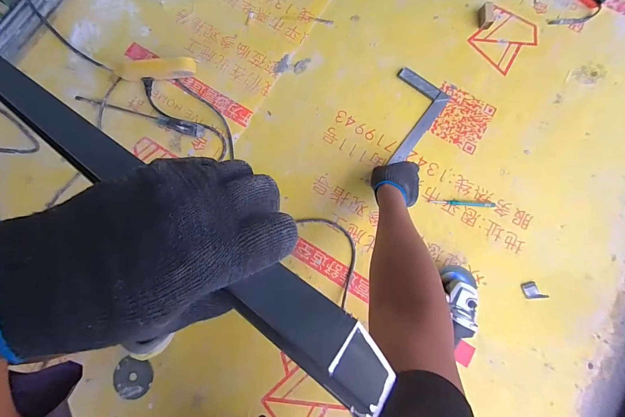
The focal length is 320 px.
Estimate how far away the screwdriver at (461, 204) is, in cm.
74.2
